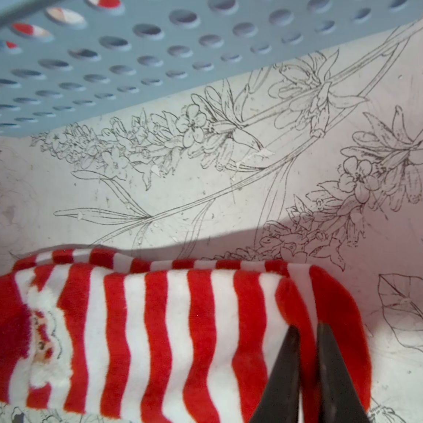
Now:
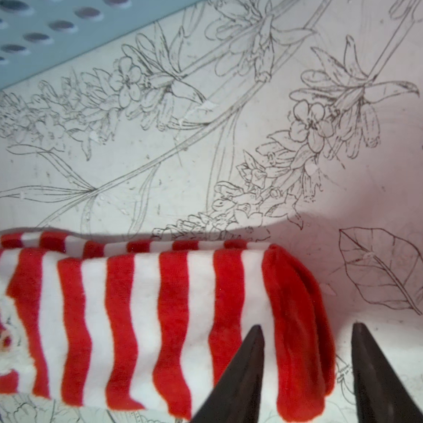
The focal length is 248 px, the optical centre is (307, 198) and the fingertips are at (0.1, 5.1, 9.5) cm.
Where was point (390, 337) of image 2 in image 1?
[422, 381]
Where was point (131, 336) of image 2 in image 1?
[166, 351]
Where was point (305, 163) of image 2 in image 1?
[350, 211]
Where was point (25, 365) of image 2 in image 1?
[60, 378]
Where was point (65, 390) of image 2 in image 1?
[104, 402]
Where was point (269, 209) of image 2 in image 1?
[314, 249]
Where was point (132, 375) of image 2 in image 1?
[165, 390]
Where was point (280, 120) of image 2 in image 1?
[330, 172]
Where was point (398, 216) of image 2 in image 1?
out of view
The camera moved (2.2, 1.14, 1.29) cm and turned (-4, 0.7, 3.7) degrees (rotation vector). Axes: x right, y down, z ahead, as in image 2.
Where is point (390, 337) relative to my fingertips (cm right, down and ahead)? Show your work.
Same point in image 1: (422, 381)
Lens distortion: small
Corrected for the turn = (422, 381) rotated by (4, -0.7, -3.7) degrees = (424, 347)
Parallax in x = 424 - 390 = 34 px
Pixels from centre = 424 - 307 = 117 px
Depth = (focal length * move right - pixels from centre * move ahead) / parallax = (248 * 2.2 - 117 * 1.29) / 34 = (545.6 - 150.93) / 34 = 394.67 / 34 = 11.6 cm
Right of the camera ≈ 3.9 cm
Down from the camera ≈ 6.1 cm
Offset = (right, down, depth) - fingertips = (3.9, 6.1, 11.6) - (0.1, 5.1, 9.5) = (3.8, 1.0, 2.1) cm
If I closed now, would that point be between the fingertips? maybe
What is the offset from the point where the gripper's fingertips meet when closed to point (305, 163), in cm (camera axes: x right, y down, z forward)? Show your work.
Same point in image 1: (350, 211)
Lens distortion: small
Corrected for the turn = (350, 211) rotated by (4, -0.7, -3.7) degrees = (347, 191)
Parallax in x = 347 - 305 = 42 px
Pixels from centre = 347 - 307 = 40 px
Depth = (focal length * move right - pixels from centre * move ahead) / parallax = (248 * 2.2 - 40 * 1.29) / 42 = (545.6 - 51.6) / 42 = 494 / 42 = 11.8 cm
Right of the camera = (x - centre x) * depth / focal length = (305 - 307) * 11.8 / 248 = -0.1 cm
Down from the camera = (y - centre y) * depth / focal length = (163 - 198) * 11.8 / 248 = -1.7 cm
Offset = (right, down, depth) - fingertips = (-0.1, -1.7, 11.8) - (0.1, 5.1, 9.5) = (-0.2, -6.8, 2.3) cm
If I closed now, would that point be between the fingertips? no
